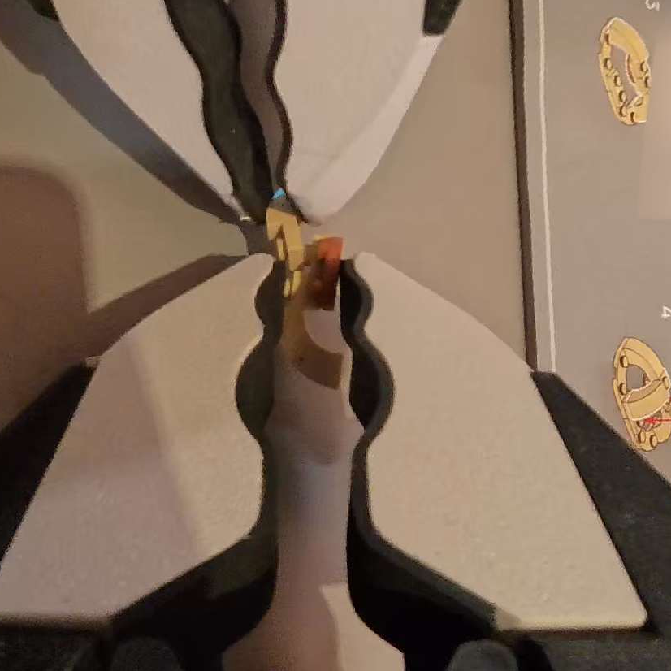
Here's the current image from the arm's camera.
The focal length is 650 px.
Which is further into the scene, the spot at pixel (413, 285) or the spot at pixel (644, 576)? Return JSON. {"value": "spot at pixel (413, 285)"}
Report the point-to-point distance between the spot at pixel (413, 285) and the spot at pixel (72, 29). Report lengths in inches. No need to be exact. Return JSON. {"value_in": 3}
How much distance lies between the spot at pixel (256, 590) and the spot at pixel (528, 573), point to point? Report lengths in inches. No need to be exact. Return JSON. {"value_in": 1}
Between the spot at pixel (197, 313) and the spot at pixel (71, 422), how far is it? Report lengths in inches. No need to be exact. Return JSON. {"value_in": 1}
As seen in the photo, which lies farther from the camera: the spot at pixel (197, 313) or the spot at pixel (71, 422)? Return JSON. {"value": "spot at pixel (197, 313)"}
